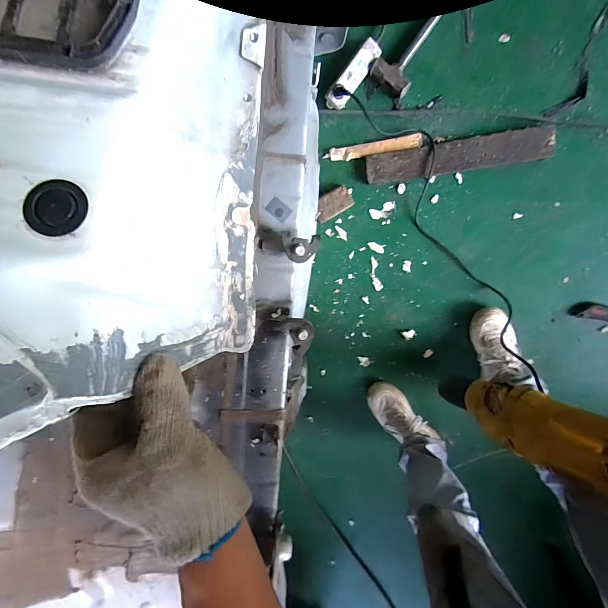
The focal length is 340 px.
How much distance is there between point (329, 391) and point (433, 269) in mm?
481

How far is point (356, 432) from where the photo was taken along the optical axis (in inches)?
42.33

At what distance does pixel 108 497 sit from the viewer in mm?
199

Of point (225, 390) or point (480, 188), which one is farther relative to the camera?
point (480, 188)

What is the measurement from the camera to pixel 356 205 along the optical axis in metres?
0.973

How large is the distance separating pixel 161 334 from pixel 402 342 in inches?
33.84

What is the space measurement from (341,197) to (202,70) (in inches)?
28.77

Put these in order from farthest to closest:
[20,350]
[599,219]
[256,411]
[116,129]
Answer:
[599,219] → [256,411] → [116,129] → [20,350]

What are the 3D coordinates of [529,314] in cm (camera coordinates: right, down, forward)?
(62.4, 2.8, 92.8)

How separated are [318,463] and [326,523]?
21.6 centimetres

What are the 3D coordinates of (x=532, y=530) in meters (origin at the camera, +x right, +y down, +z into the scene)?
(0.681, 0.675, 1.000)

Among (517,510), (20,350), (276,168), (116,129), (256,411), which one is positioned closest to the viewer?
(20,350)

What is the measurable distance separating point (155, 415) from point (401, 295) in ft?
2.850

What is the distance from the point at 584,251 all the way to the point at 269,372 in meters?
0.948

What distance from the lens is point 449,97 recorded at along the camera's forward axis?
922 mm

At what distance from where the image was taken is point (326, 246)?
1004 mm

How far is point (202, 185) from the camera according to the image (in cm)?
27.4

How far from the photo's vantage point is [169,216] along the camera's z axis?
24.8 cm

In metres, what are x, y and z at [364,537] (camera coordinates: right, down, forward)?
(0.200, 0.775, 1.116)

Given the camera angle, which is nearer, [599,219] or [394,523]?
[599,219]

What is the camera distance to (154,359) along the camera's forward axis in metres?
0.216

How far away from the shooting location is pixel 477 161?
35.18 inches

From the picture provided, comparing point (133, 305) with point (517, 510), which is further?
point (517, 510)
